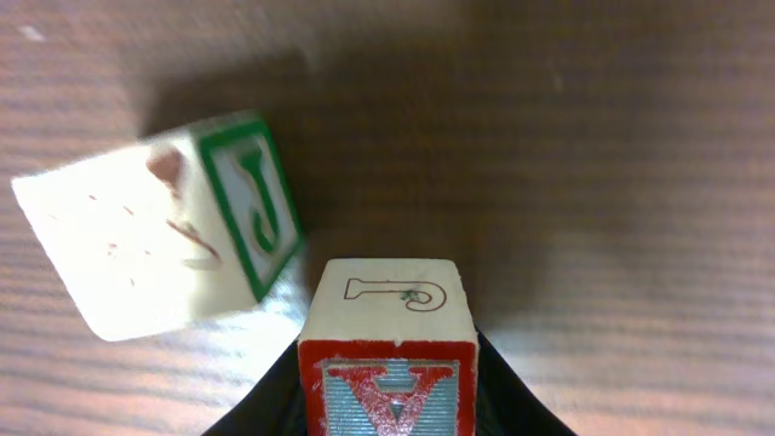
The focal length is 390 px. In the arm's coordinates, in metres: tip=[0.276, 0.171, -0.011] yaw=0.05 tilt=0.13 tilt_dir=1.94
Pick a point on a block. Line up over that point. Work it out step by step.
Block: at (389, 346)
Spot straight below the gripper: (384, 348)
Error right in the image ≈ 0.002 m
Error up in the image ≈ 0.021 m
Image right, in the arm's axes = (cos(yaw), sin(yaw)) = (cos(0.05), sin(0.05)) = (0.999, 0.050)
Image up, in the arm's axes = (-sin(yaw), cos(yaw)) = (-0.050, 0.999)
Move = error right · image right + error up · image up = 0.002 · (0.999, 0.050) + 0.021 · (-0.050, 0.999) = (0.001, 0.021) m
Target = tip + move = (0.276, 0.171) + (0.001, 0.021) = (0.277, 0.192) m
Distance to move = √(0.001² + 0.021²) = 0.021 m
Already lined up (within 0.02 m)? 0.021 ≥ 0.02, so no
